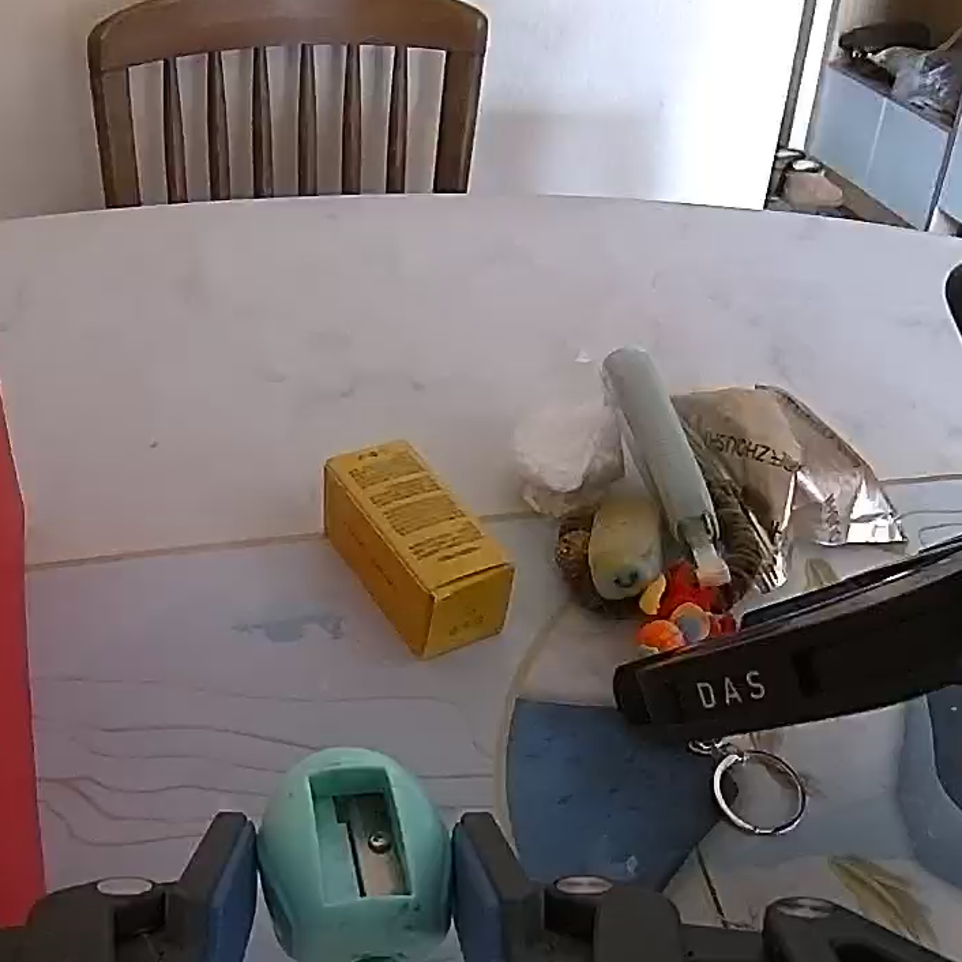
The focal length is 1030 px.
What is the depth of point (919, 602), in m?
0.170
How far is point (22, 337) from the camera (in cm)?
45.2
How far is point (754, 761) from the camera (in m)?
0.290
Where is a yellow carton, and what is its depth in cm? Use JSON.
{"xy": [442, 581], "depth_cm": 29.8}
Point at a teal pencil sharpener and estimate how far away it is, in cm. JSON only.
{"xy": [350, 840], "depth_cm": 14.5}
